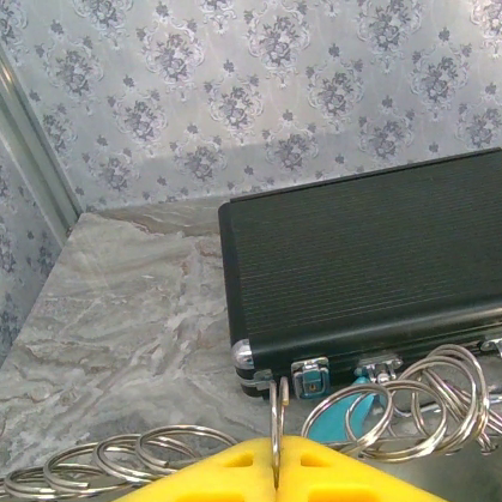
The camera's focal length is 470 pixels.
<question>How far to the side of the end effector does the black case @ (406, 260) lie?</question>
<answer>right by 4.1 inches</answer>
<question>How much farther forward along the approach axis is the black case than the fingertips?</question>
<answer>10.8 inches</answer>
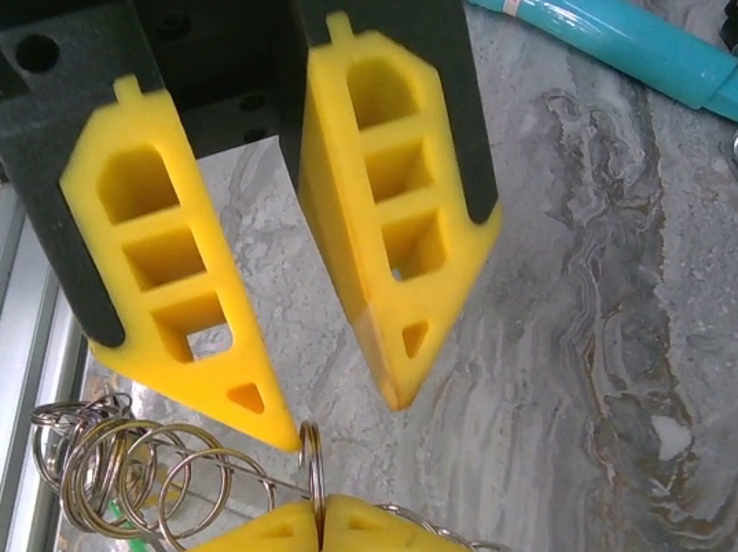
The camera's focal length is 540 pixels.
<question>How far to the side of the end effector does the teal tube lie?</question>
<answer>right by 7.1 inches</answer>
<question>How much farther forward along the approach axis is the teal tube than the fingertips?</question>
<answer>12.1 inches</answer>
